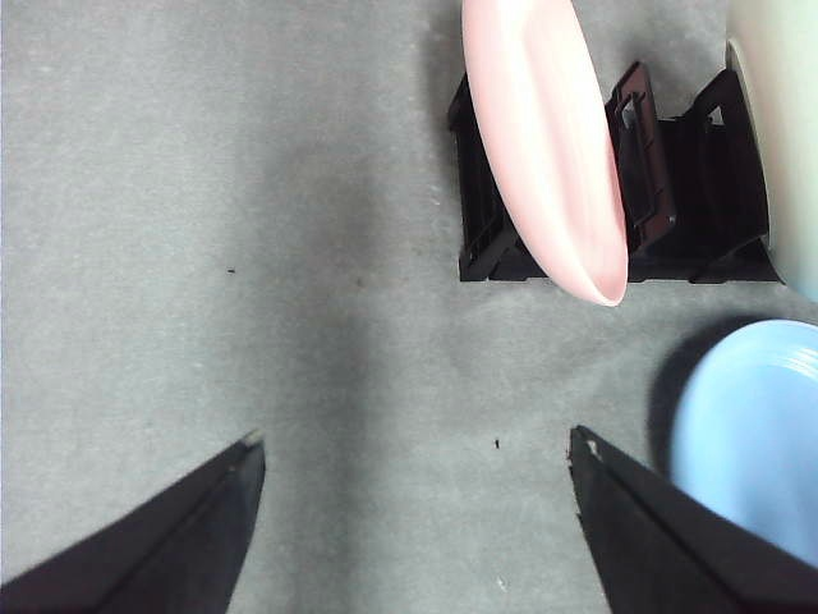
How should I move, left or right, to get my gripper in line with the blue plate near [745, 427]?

Right.

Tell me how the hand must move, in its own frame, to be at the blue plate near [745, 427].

0.205 metres to the right / 0.128 metres down / 0.212 metres forward.

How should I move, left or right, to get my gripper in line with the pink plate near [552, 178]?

Right.

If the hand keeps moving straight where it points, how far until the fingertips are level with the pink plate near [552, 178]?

0.143 metres.

